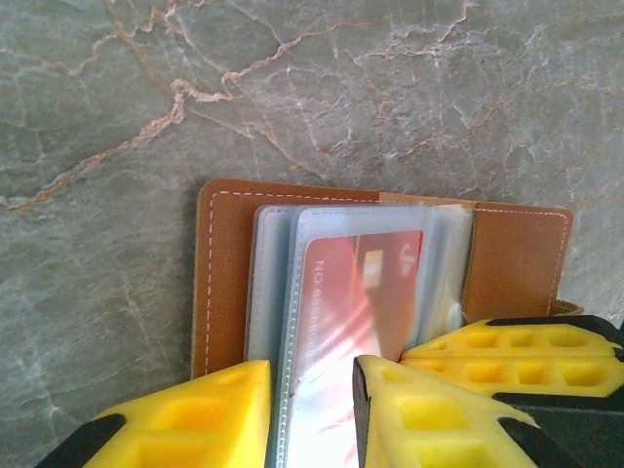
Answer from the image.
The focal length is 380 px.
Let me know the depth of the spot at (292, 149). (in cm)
10.5

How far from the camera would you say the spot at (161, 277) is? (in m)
0.091

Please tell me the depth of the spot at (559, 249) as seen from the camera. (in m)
0.178

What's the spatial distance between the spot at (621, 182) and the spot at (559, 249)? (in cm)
9.3

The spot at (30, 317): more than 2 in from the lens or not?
yes

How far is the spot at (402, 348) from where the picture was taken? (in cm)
12.6

